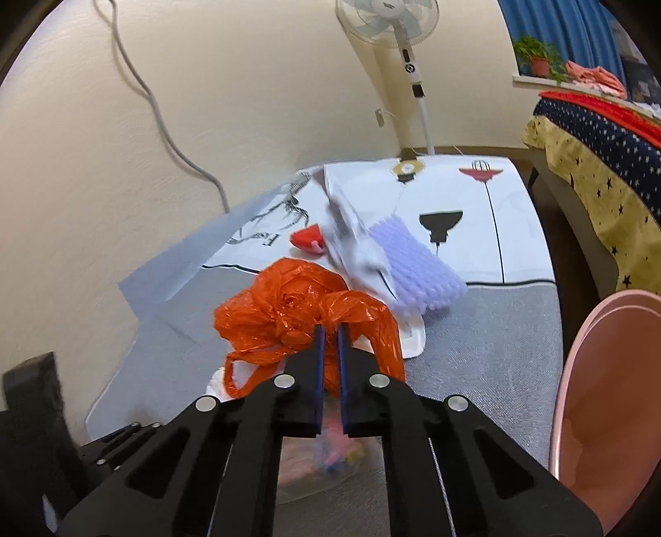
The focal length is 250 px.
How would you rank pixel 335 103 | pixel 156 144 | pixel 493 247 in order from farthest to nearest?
pixel 335 103 → pixel 156 144 → pixel 493 247

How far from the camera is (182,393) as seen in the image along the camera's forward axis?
0.200m

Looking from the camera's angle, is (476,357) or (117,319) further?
(117,319)

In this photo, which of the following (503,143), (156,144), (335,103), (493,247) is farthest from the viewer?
(503,143)

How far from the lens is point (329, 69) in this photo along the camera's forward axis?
66.7 cm

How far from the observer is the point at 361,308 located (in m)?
0.128

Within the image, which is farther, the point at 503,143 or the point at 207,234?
the point at 503,143

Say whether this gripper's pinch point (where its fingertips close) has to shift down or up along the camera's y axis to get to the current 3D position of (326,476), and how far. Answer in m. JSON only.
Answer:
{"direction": "down", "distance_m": 0.087}

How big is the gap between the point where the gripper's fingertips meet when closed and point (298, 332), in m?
0.018

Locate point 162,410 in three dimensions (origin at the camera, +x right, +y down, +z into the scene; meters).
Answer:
(-0.169, 0.141, 0.186)

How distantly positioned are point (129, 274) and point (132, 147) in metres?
0.188

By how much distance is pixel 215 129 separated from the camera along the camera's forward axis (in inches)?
14.67

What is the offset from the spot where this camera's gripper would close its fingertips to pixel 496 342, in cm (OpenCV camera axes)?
(11.9, 1.4, 1.9)

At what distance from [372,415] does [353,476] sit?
94 millimetres

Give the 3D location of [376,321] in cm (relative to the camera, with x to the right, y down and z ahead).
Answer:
(2.4, 2.6, 12.7)

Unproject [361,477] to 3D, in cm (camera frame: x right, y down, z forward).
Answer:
(1.9, 12.3, 11.4)

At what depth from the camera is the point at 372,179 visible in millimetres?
424

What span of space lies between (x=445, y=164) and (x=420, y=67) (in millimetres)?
1068

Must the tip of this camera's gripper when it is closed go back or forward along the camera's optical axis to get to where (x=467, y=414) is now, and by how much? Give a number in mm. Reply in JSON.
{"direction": "back", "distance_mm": 71}

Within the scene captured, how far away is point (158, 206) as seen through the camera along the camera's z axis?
31.2cm

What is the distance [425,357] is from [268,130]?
534 millimetres

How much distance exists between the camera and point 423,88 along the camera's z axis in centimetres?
101.7

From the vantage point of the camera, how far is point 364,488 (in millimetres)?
107

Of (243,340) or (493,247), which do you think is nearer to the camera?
(243,340)

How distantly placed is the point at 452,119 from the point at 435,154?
0.238 meters

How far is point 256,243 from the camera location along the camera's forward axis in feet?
1.242

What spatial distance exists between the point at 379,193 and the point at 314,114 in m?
0.425
